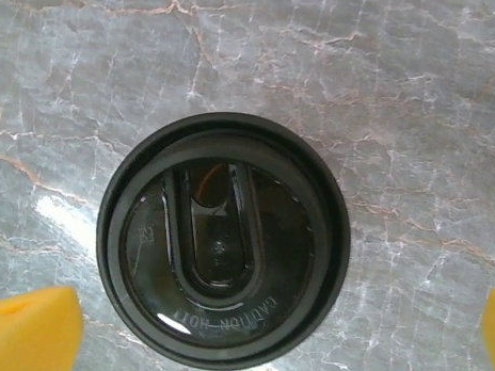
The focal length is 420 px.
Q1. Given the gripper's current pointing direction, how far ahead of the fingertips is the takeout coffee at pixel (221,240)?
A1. 4.2 centimeters.

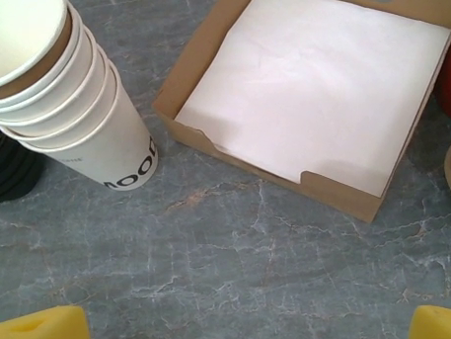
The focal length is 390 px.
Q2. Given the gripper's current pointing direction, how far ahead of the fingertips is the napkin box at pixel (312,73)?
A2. 30.2 centimeters.

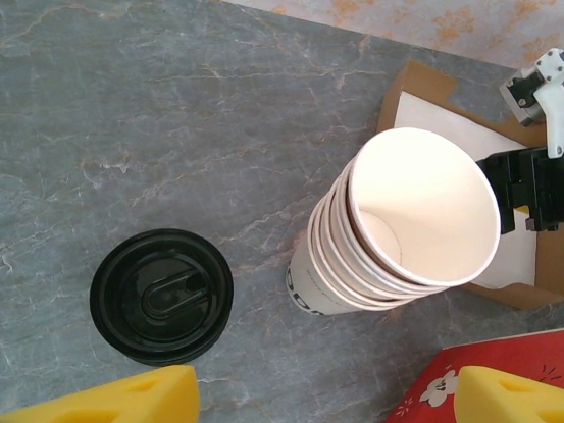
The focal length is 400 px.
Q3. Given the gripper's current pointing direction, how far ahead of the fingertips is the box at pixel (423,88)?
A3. 40.7 centimeters.

